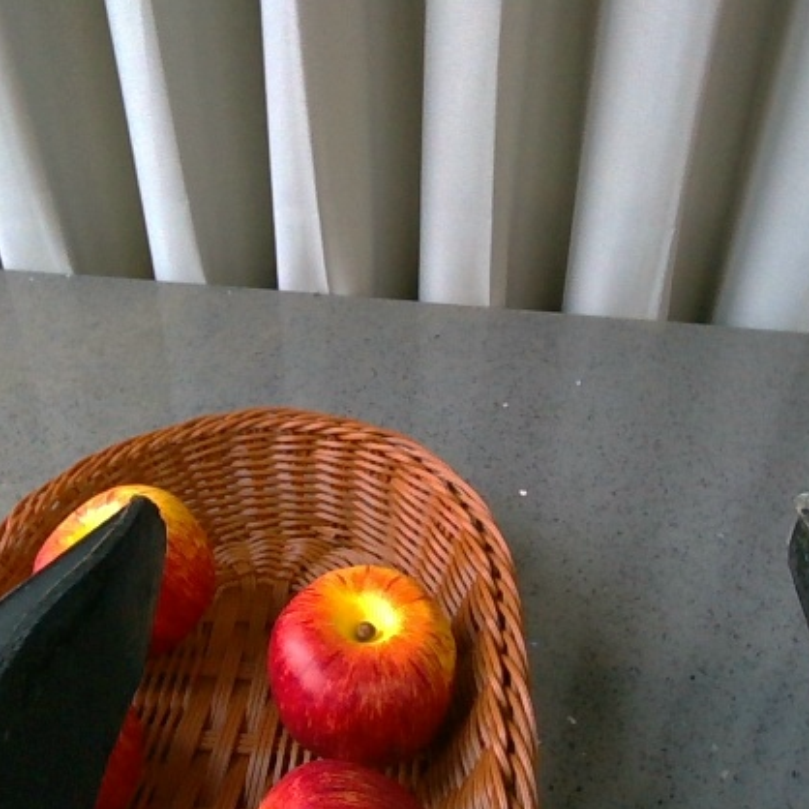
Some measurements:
Does the end effector need a leftward or rightward shift to align with the wicker basket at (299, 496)?
[A] left
[B] right
-> [A]
After going 200 mm forward, am I still short of the wicker basket?
[A] No
[B] Yes
-> [B]
